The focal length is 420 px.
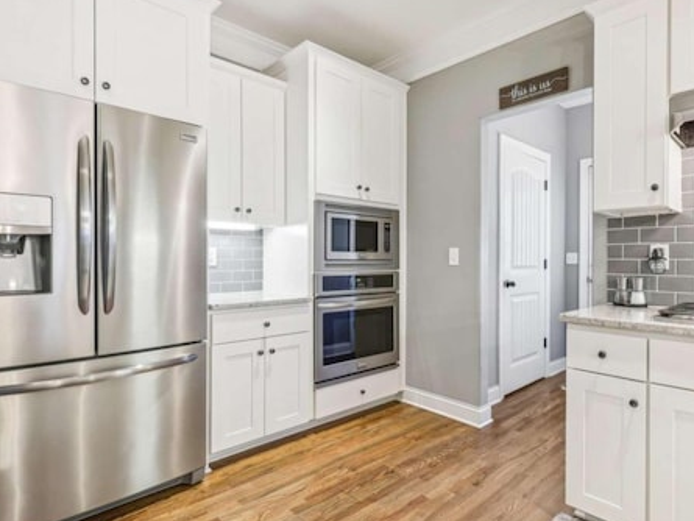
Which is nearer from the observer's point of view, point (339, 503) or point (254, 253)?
point (339, 503)

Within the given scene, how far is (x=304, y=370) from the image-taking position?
111 inches

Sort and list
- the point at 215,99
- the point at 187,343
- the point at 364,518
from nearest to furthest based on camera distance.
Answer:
the point at 364,518 < the point at 187,343 < the point at 215,99

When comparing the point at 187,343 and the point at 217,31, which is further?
the point at 217,31

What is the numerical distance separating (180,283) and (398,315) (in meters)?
1.70

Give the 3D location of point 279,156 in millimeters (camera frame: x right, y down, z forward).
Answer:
(-441, -713, 2997)

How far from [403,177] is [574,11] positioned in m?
1.58

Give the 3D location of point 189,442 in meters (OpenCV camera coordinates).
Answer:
(-0.78, 0.92, 2.26)

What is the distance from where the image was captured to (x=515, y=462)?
2.35 meters

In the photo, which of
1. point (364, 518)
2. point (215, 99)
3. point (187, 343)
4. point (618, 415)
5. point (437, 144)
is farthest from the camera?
point (437, 144)

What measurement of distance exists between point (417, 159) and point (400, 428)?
2.04m

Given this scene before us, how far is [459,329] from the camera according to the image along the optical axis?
120 inches

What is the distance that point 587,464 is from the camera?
169cm

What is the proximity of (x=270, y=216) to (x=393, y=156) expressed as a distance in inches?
43.4

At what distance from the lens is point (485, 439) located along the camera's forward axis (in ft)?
8.79

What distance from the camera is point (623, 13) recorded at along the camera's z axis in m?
1.84

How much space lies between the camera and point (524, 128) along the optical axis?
355 cm

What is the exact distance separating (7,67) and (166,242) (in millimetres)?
899

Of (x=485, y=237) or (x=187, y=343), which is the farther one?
(x=485, y=237)

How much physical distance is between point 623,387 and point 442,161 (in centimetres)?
209

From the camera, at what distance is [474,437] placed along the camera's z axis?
2.71 meters

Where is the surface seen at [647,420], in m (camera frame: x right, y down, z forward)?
(1.17, 0.62, 1.50)

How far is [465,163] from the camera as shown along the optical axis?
3.03 metres
